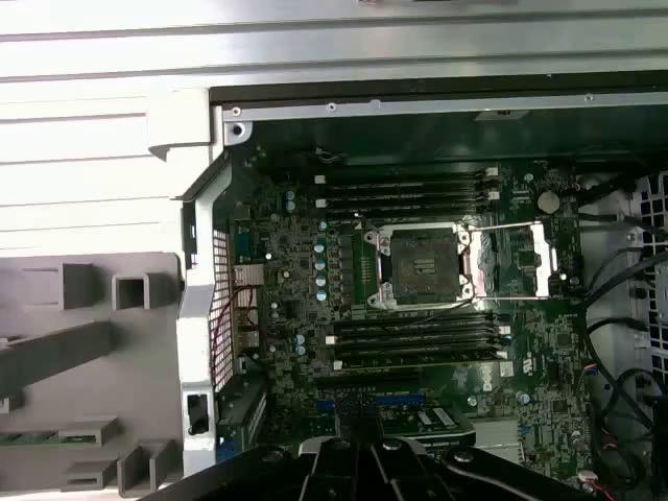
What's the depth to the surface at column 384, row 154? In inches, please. Approximately 13.2 in.
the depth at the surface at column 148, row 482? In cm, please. 34.2 cm from the camera.
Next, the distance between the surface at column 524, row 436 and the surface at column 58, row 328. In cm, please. I'd say 42.6 cm.
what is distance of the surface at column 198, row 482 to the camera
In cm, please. About 9.0 cm.
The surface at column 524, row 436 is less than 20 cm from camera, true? No.
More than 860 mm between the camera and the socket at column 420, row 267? No.
